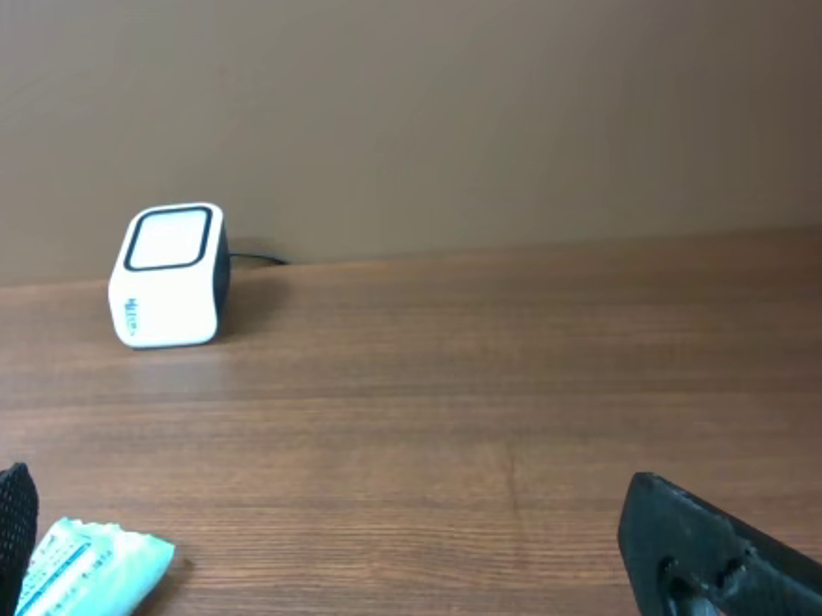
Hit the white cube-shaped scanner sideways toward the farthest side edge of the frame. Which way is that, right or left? right
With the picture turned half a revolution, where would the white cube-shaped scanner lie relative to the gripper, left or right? right
